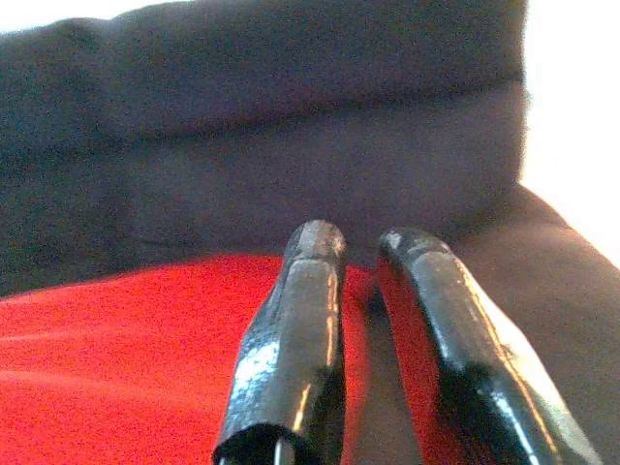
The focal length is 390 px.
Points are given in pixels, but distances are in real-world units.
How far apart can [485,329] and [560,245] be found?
47.0cm

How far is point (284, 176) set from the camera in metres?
0.56

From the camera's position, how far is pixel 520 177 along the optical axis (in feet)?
1.94

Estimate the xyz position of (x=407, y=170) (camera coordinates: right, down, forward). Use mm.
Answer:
(133, -77, 530)

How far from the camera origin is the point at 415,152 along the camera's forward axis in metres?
0.53

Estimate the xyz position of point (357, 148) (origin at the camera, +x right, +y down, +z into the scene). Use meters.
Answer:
(0.066, -0.107, 0.537)

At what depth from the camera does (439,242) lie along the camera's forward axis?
8.1 centimetres

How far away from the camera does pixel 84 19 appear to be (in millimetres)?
532

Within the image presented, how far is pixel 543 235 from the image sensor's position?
1.534 feet

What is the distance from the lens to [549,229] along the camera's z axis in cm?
48.1

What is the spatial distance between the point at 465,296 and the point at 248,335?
3.6 cm

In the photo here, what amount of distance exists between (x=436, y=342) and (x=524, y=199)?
22.58 inches

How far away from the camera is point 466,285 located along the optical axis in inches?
2.58

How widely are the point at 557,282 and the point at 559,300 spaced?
2.7 centimetres

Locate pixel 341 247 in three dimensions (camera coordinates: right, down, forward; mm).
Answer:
(7, 5, 85)

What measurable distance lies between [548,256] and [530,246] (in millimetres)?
25

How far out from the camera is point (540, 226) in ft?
1.60
